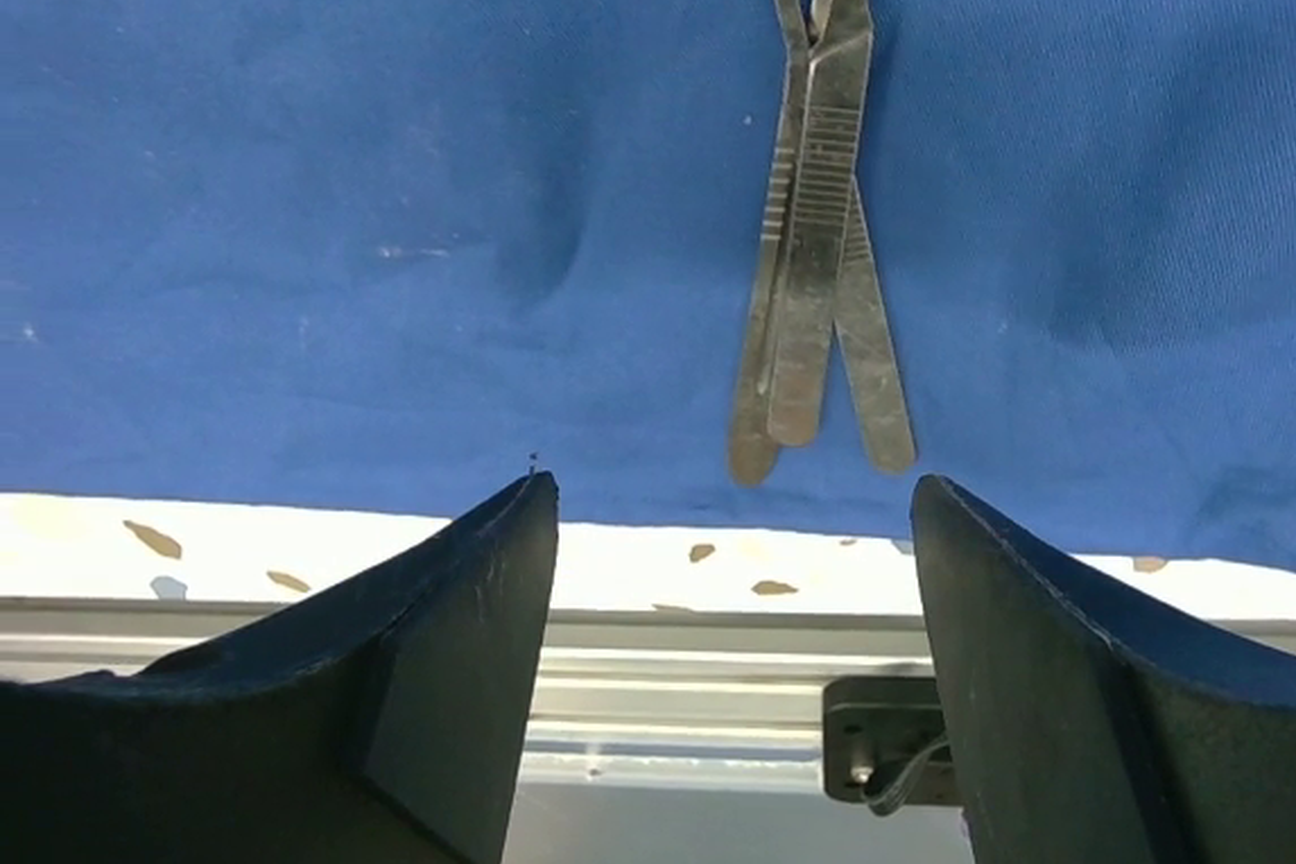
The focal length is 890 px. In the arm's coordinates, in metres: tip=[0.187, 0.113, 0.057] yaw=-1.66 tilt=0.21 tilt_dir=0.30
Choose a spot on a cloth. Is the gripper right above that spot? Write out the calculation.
Cloth: at (340, 105)
Going straight down, the gripper lands at: (753, 337)
Gap right in the picture ≈ -0.073 m
Gap up in the picture ≈ 0.049 m
Picture right, in the arm's axes = (cos(yaw), sin(yaw)) = (cos(-1.66), sin(-1.66)) = (-0.089, -0.996)
Picture up, in the arm's axes = (-sin(yaw), cos(yaw)) = (0.996, -0.089)
Move = gap right × picture right + gap up × picture up = -0.073 × (-0.089, -0.996) + 0.049 × (0.996, -0.089) = (0.055, 0.068) m
Target = tip + move = (0.187, 0.113) + (0.055, 0.068) = (0.242, 0.181) m
Distance to move = √(0.055² + 0.068²) = 0.087 m
Lined up (within 0.02 m)? 0.087 ≥ 0.02, so no
